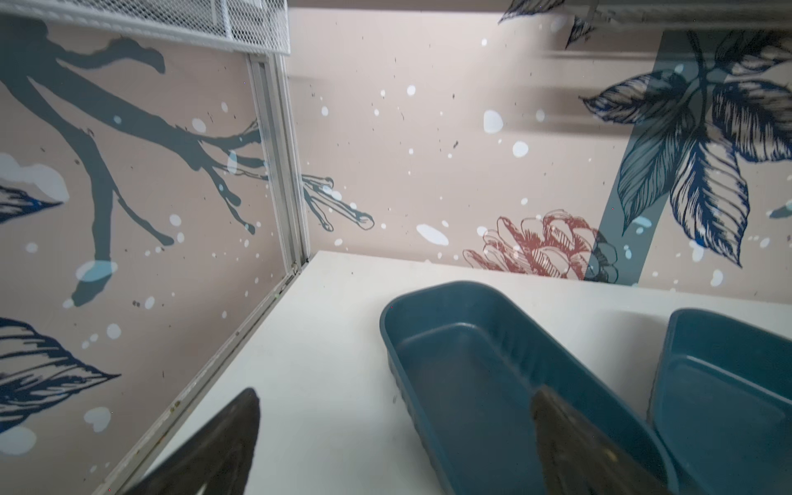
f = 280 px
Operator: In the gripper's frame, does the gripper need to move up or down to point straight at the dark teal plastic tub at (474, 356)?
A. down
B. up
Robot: A
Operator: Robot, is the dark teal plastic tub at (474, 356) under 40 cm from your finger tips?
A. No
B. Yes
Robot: B
